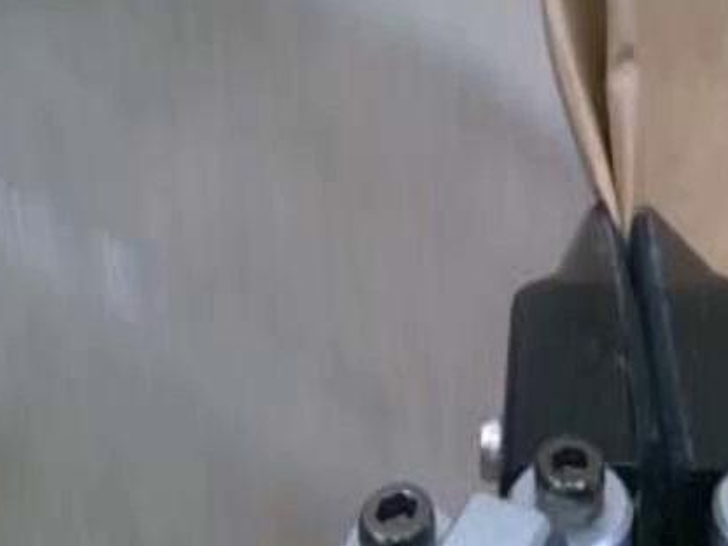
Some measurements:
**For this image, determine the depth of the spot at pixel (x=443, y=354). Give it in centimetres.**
about 52.2cm

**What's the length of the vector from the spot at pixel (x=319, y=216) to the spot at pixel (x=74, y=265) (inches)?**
about 6.0in

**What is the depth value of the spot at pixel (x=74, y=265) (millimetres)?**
about 502mm

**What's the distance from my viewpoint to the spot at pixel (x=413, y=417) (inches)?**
about 18.9in

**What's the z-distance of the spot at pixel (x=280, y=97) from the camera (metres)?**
about 0.684m

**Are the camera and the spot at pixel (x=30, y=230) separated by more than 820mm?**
no

